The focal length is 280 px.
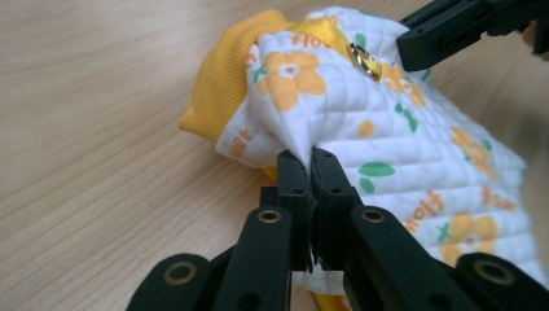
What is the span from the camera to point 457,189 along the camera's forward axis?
110 mm

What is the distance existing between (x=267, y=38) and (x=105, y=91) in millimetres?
143

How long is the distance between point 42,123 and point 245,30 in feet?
0.48

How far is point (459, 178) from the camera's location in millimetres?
114

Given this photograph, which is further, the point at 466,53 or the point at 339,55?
the point at 466,53

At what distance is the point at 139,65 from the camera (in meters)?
0.21

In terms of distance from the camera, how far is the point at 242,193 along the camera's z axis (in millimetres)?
172

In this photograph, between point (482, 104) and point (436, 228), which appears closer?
point (436, 228)

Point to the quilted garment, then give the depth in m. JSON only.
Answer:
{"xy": [389, 130], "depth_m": 0.103}

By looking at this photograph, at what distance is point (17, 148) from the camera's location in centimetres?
16.2

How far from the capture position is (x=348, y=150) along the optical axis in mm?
100

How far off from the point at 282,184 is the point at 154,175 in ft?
0.38

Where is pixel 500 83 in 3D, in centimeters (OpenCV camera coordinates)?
(23.3, -7.5, 28.8)

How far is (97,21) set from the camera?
0.23 meters

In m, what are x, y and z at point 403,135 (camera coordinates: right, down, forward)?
(0.047, -0.008, 0.104)

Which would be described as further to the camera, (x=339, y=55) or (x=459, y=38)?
(x=459, y=38)

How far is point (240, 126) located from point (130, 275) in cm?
9.4

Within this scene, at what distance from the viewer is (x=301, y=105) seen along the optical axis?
95 millimetres
